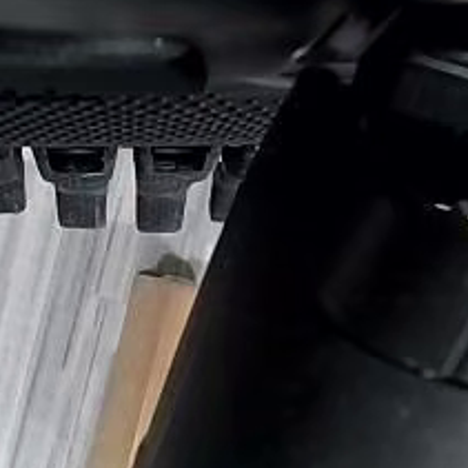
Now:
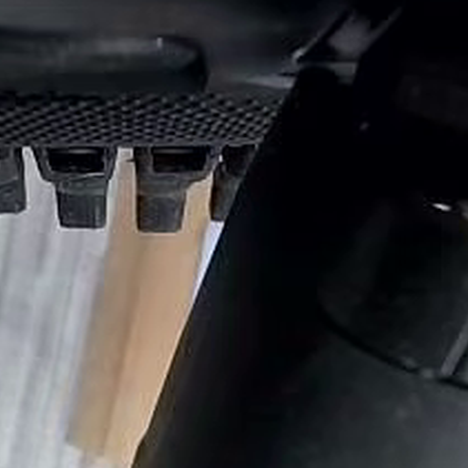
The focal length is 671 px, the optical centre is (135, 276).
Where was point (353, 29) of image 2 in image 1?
on the gripper
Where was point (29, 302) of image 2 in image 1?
[56, 389]
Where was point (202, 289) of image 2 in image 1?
on the gripper
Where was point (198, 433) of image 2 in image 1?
on the gripper
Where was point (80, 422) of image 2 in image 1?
out of view
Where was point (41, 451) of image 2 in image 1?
out of view
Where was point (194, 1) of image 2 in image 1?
on the gripper
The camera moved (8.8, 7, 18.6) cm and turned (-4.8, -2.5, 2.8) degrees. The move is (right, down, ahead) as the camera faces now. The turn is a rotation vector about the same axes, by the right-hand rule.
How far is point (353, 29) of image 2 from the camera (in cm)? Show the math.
Match in image 1: it moves with the camera, so can't triangulate
Depth by eye ≈ 6.1 cm
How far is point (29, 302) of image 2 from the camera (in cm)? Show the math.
Match in image 1: (56, 389)
Lens distortion: small
With the camera's turn undone = (56, 389) rotated by (4.8, 2.5, -2.8) degrees = (90, 334)
Shift in x = 90 − 29 = 61 px
Pixels from centre = 90 − 135 = -45 px
Depth = (focal length × move right − pixels from centre × move ahead) ÷ shift = (671 × 8.8 − (-45) × 18.6) ÷ 61 = (5904.8 − (-837)) ÷ 61 = 6741.8 ÷ 61 = 110.5 cm
